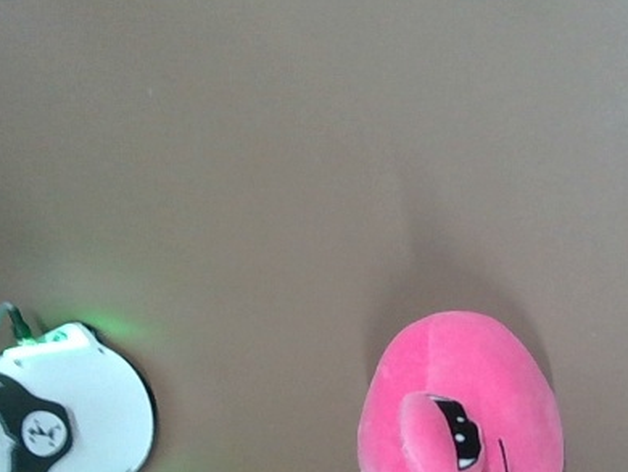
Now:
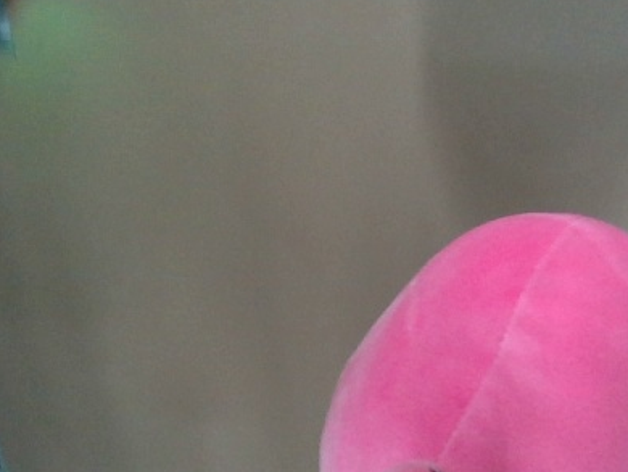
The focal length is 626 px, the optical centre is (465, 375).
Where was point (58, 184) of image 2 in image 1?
out of view
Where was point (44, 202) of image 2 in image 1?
out of view
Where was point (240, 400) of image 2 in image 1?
out of view
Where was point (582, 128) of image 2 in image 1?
out of view
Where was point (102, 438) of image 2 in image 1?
out of view
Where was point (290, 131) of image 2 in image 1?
out of view
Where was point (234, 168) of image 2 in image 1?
out of view
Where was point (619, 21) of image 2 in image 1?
out of view
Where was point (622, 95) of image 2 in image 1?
out of view
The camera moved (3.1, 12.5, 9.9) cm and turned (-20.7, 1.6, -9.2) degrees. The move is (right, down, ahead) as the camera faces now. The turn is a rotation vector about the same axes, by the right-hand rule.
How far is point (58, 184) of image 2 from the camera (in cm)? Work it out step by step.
Same point in image 1: out of view, so can't triangulate
Depth by eye ≈ 57.9 cm
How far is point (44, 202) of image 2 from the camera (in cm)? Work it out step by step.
Same point in image 1: out of view, so can't triangulate
Depth by eye ≈ 59.5 cm
